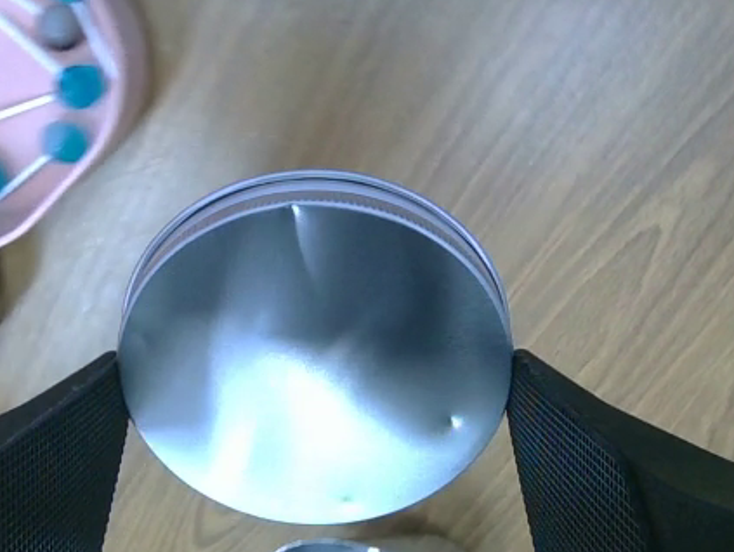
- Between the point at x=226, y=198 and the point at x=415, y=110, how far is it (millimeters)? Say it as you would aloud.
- one hundred twenty-three millimetres
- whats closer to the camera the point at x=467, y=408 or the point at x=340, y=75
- the point at x=467, y=408
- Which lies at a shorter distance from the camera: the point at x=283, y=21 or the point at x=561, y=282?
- the point at x=283, y=21
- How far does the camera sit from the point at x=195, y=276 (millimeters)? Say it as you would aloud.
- one hundred twenty-seven millimetres
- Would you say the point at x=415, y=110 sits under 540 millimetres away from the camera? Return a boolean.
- true
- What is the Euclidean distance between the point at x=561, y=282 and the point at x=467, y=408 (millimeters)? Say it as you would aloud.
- one hundred thirty-two millimetres
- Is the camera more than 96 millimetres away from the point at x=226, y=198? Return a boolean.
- true
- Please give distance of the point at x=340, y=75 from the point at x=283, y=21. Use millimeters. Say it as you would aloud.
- twenty-six millimetres
